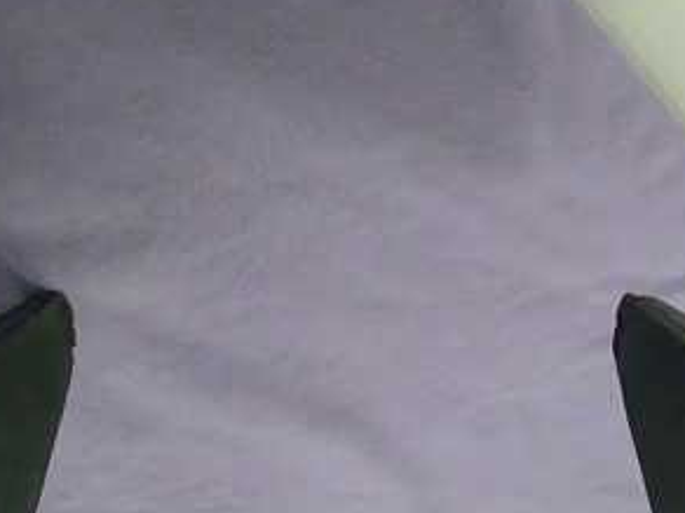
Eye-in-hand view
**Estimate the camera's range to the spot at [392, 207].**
about 6.8 in

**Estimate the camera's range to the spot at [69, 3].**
about 4.6 in

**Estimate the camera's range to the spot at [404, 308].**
about 7.7 in

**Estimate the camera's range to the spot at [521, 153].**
about 7.0 in

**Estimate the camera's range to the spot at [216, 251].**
about 6.3 in

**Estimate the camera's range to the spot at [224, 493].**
about 8.5 in

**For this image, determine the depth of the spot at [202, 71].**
about 5.2 in

